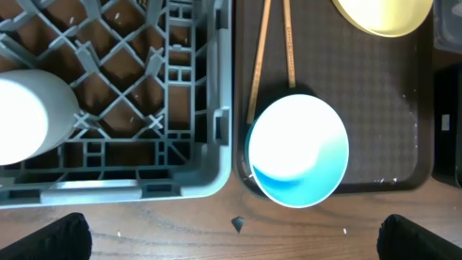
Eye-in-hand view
Operator: Would you say the light blue bowl at (296, 143) is less than 20 cm from the gripper's fingertips?
A) No
B) Yes
Robot: A) No
Operator: I need the approach-axis distance from the fingertips to the white cup at (9, 110).
A) 6.1 cm
B) 10.6 cm
C) 18.2 cm
Robot: B) 10.6 cm
Operator: In this picture, the white cup at (9, 110) is left of the gripper or right?
A) left
B) right
Robot: A) left
